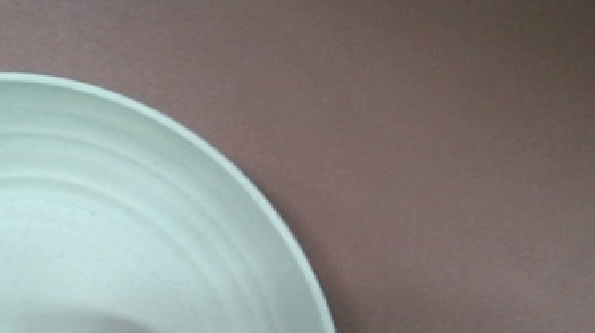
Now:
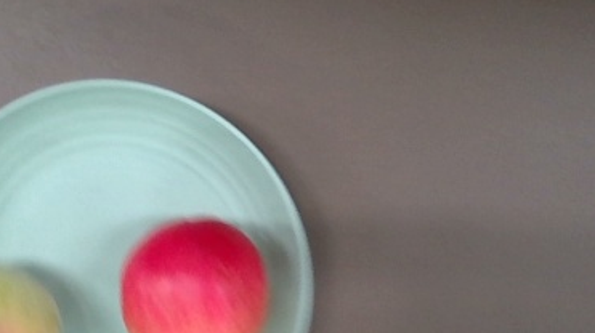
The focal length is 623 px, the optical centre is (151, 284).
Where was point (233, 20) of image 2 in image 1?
[317, 55]
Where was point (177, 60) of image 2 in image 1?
[214, 89]
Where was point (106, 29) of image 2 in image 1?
[122, 11]
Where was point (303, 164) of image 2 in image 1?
[360, 303]
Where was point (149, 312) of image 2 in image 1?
out of view
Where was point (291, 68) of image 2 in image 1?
[383, 153]
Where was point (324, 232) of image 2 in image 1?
out of view
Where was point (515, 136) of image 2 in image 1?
out of view
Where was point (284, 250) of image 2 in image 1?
out of view
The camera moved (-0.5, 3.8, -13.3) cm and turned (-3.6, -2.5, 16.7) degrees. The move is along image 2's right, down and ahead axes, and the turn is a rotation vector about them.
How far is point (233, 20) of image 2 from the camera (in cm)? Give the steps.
Same point in image 1: (317, 55)
Lens distortion: small
Without the rotation = (317, 55) rotated by (3.6, 2.5, -16.7) degrees = (269, -37)
Shift in y = -37 - 20 = -57 px
Pixels from centre = -37 - 284 = -321 px
Depth = (focal length * move down - pixels from centre * move ahead) / shift = (623 * 3.8 - (-321) * (-13.3)) / (-57) = (2367.4 - 4269.3) / (-57) = -1901.9 / (-57) = 33.4 cm
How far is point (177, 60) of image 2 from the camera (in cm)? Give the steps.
Same point in image 1: (214, 89)
Lens distortion: small
Without the rotation = (214, 89) rotated by (3.6, 2.5, -16.7) degrees = (177, 31)
Shift in y = 31 - 60 = -29 px
Pixels from centre = 31 - 284 = -253 px
Depth = (focal length * move down - pixels from centre * move ahead) / shift = (623 * 3.8 - (-253) * (-13.3)) / (-29) = (2367.4 - 3364.9) / (-29) = -997.5 / (-29) = 34.4 cm
